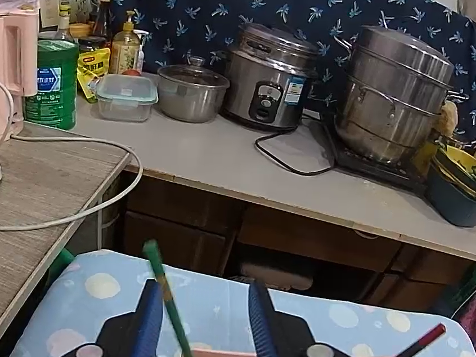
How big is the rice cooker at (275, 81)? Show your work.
Real size: about 22.4 cm
Opposite edges: (227, 65), (308, 92)
Size in the image = sqrt((308 - 227)^2 + (92 - 65)^2) = 85 px
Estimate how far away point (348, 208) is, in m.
0.668
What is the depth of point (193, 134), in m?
0.804
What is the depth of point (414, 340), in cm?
43.5
